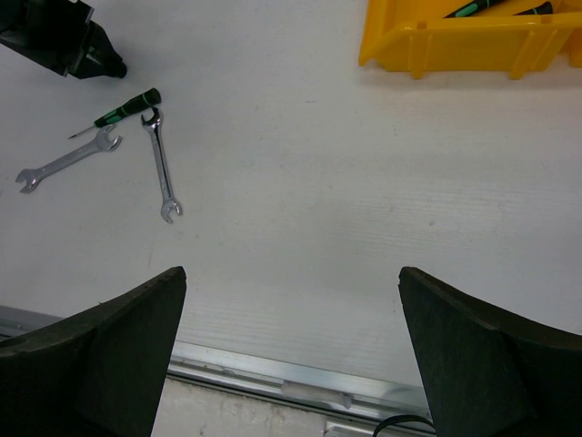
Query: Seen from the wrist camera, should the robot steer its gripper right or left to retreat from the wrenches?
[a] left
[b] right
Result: b
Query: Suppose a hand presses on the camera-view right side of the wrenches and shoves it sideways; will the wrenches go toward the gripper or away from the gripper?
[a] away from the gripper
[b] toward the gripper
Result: a
